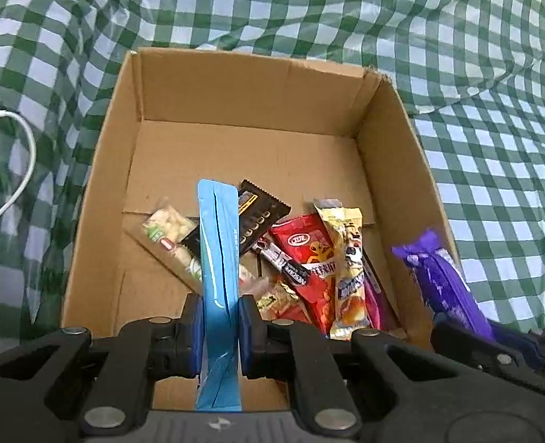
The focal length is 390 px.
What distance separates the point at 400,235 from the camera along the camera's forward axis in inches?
14.40

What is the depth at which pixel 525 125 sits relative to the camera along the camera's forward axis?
619 mm

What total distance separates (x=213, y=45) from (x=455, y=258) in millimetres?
459

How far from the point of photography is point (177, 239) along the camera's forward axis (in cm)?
33.0

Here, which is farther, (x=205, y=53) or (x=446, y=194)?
(x=446, y=194)

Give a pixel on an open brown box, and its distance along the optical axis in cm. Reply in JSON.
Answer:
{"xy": [386, 130], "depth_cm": 40.0}

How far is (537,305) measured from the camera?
0.413 metres

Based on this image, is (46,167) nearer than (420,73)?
Yes

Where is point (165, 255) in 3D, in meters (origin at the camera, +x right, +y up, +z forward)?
(-0.092, -0.029, 0.329)

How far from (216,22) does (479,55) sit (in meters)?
0.482

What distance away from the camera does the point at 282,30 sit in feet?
1.762

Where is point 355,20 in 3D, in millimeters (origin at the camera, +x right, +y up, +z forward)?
(136, 304, 537)

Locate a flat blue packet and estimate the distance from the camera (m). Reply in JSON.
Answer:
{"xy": [216, 246], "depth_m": 0.151}

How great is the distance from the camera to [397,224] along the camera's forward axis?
0.375m

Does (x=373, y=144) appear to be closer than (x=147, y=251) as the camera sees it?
No

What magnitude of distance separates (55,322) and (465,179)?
21.22 inches

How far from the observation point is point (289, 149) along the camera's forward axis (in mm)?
449

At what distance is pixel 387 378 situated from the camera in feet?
0.242

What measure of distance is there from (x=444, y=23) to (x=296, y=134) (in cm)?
39.4
